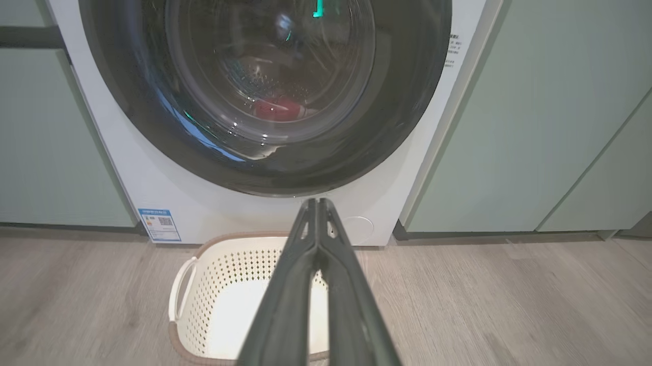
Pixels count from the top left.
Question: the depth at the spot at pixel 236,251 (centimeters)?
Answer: About 53.1 centimeters from the camera.

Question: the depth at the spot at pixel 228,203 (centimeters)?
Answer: About 54.5 centimeters from the camera.

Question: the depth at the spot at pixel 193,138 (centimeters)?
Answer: About 42.7 centimeters from the camera.

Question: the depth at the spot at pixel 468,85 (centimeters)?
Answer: About 43.0 centimeters from the camera.

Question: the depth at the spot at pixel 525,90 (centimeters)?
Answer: About 43.6 centimeters from the camera.

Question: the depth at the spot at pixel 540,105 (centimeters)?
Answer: About 45.8 centimeters from the camera.

